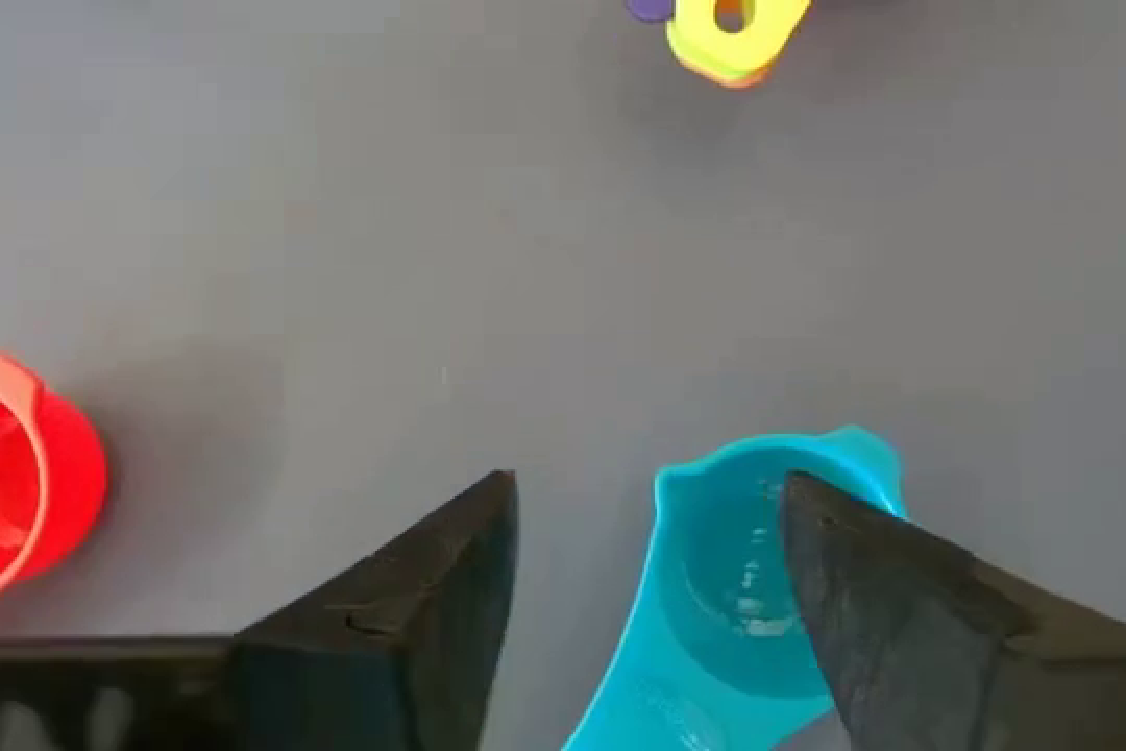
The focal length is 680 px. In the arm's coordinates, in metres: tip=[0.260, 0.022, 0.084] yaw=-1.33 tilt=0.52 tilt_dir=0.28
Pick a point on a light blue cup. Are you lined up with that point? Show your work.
Light blue cup: at (735, 649)
Spot straight below the gripper: (630, 501)
Gap right in the picture ≈ 0.028 m
Gap up in the picture ≈ -0.042 m
Picture right, in the arm's axes = (cos(yaw), sin(yaw)) = (cos(-1.33), sin(-1.33)) = (0.238, -0.971)
Picture up, in the arm's axes = (-sin(yaw), cos(yaw)) = (0.971, 0.238)
Move = gap right · picture right + gap up · picture up = 0.028 · (0.238, -0.971) + (-0.042) · (0.971, 0.238) = (-0.034, -0.037) m
Goal = tip + move = (0.260, 0.022) + (-0.034, -0.037) = (0.226, -0.015) m
Distance to move = √((-0.034)² + (-0.037)²) = 0.050 m
Lined up (within 0.02 m)? 0.050 ≥ 0.02, so no
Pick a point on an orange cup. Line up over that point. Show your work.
Orange cup: at (11, 462)
Spot straight below the gripper: (630, 501)
Gap right in the picture ≈ -0.185 m
Gap up in the picture ≈ 0.011 m
Picture right, in the arm's axes = (cos(yaw), sin(yaw)) = (cos(-1.33), sin(-1.33)) = (0.238, -0.971)
Picture up, in the arm's axes = (-sin(yaw), cos(yaw)) = (0.971, 0.238)
Move = gap right · picture right + gap up · picture up = -0.185 · (0.238, -0.971) + 0.011 · (0.971, 0.238) = (-0.033, 0.182) m
Goal = tip + move = (0.260, 0.022) + (-0.033, 0.182) = (0.227, 0.204) m
Distance to move = √((-0.033)² + 0.182²) = 0.185 m
Lined up before the move (within 0.02 m)? 0.185 ≥ 0.02, so no
